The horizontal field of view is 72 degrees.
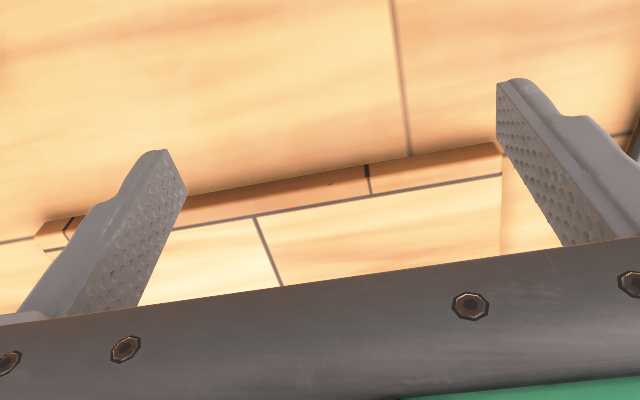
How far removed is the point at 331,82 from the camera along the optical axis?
0.191m

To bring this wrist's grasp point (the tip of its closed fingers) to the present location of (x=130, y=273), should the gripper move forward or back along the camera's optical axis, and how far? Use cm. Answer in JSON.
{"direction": "back", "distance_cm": 3.0}

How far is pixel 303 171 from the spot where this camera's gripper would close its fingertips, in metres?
0.069

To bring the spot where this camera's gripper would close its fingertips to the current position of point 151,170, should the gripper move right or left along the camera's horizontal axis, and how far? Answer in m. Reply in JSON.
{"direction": "left", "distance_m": 0.057}

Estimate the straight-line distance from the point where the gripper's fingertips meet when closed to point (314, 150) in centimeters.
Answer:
6.1

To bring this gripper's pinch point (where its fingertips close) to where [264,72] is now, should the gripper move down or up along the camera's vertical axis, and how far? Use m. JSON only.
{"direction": "up", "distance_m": 0.035}

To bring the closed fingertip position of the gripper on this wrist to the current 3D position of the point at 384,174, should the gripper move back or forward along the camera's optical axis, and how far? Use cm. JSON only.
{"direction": "forward", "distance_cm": 5.3}

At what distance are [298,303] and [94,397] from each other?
0.031 metres

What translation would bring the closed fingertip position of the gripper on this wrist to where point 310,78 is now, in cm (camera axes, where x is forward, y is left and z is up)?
(3.9, 0.7, 3.3)

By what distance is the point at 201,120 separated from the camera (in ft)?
0.667

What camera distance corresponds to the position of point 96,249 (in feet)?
0.371

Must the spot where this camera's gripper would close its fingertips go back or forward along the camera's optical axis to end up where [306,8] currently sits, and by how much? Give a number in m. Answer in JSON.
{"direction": "forward", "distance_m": 0.022}

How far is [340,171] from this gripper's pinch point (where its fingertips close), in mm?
64

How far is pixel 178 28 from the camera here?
0.179 metres

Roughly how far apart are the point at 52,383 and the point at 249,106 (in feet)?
0.497

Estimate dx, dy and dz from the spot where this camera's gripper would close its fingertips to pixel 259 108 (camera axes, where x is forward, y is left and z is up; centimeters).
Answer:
(4.8, 3.0, 2.2)

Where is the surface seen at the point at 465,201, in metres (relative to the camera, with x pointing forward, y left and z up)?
(0.211, -0.070, -0.001)

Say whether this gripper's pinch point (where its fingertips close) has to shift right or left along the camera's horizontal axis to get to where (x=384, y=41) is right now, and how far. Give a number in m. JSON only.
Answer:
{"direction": "right", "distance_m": 0.024}

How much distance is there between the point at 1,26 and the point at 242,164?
11.3 centimetres

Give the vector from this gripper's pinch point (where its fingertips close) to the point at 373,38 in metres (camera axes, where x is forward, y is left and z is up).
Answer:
(0.028, -0.019, 0.046)
